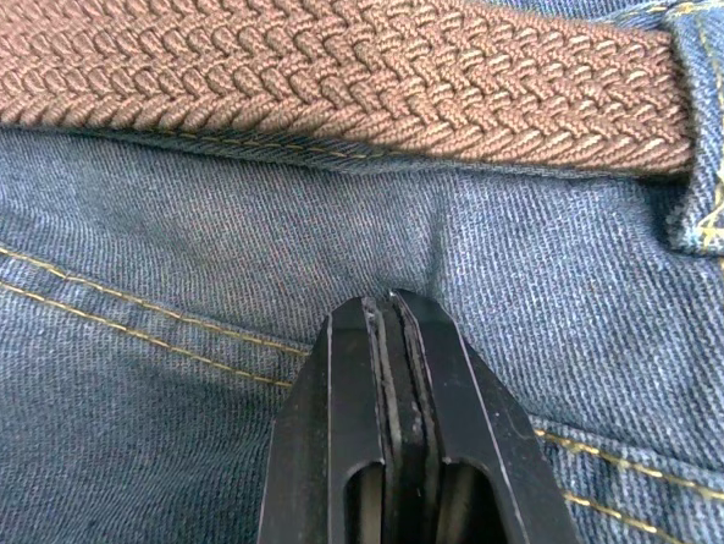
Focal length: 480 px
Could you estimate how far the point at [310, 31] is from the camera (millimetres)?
Depth: 82 mm.
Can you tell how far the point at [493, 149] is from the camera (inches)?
The point at [493, 149] sits about 3.3 in away.
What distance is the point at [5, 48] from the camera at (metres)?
Depth: 0.096 m.
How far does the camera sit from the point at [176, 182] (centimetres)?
About 10.0 cm.
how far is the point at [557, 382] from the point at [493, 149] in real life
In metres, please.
It's about 0.042 m.
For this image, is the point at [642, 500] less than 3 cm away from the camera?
nope
